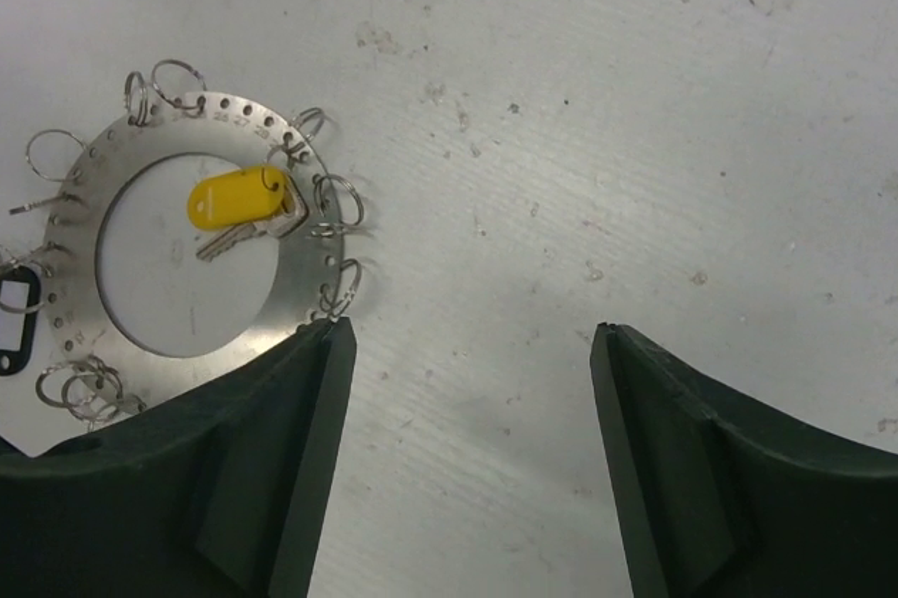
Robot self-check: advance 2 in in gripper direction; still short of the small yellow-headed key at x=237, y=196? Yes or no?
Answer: Yes
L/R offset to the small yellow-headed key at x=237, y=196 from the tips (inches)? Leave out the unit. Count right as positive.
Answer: -3.8
